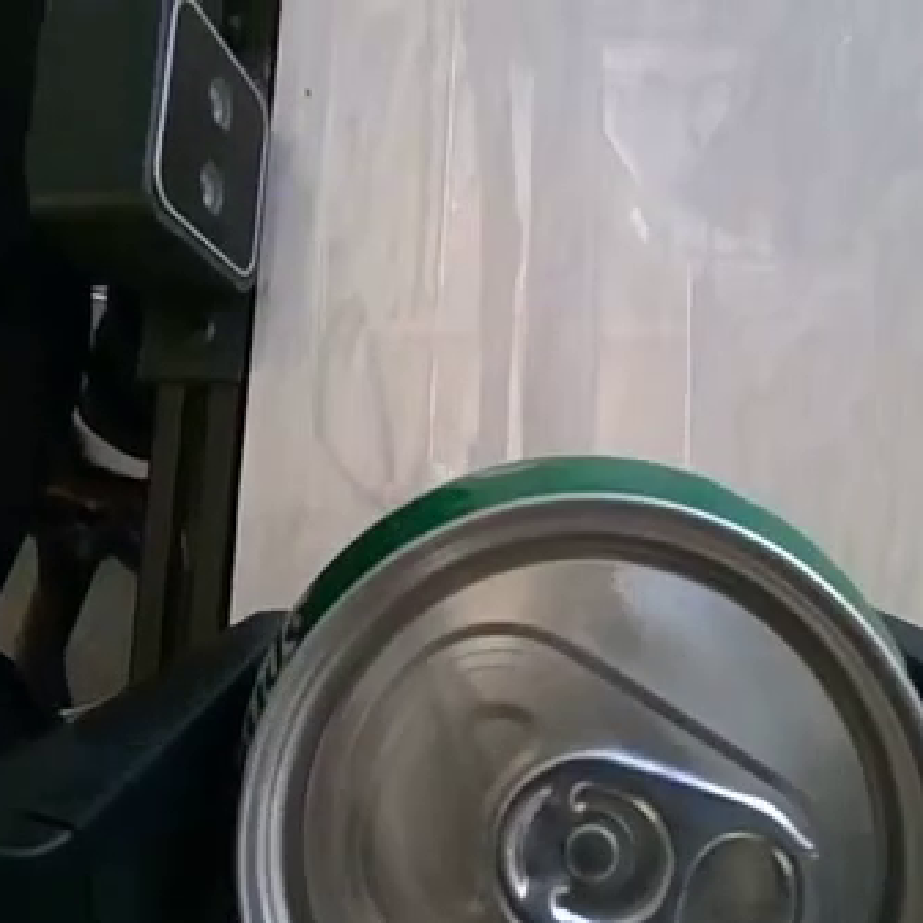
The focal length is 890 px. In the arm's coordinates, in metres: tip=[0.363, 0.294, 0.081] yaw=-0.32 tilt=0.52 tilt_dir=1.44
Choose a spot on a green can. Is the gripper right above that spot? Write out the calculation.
Green can: at (603, 738)
Going straight down, the gripper lands at: (569, 646)
Error right in the image ~ 0.003 m
Error up in the image ~ -0.007 m
Image right, in the arm's axes = (cos(yaw), sin(yaw)) = (cos(-0.32), sin(-0.32)) = (0.949, -0.315)
Image up, in the arm's axes = (-sin(yaw), cos(yaw)) = (0.315, 0.949)
Move = error right * image right + error up * image up = 0.003 * (0.949, -0.315) + (-0.007) * (0.315, 0.949) = (0.001, -0.008) m
Target = tip + move = (0.363, 0.294) + (0.001, -0.008) = (0.364, 0.286) m
Distance to move = sqrt(0.001**2 + (-0.008)**2) = 0.008 m
Lined up (within 0.02 m)? 0.008 < 0.02, so yes
